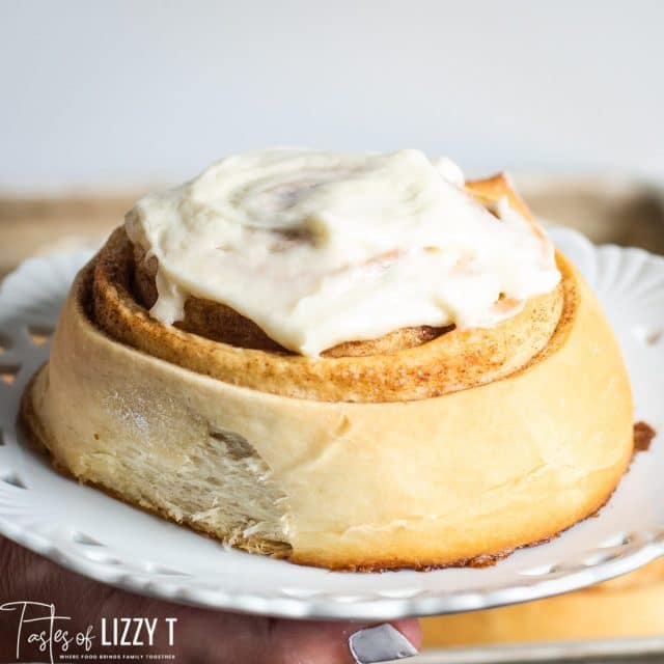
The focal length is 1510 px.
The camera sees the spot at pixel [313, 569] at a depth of 10.5 inches.
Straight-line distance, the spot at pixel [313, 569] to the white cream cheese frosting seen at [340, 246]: 2.3 inches.
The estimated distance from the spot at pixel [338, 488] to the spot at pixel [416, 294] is 1.5 inches.
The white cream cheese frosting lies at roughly 10.8 inches from the camera.
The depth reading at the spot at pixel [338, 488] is 10.4 inches.
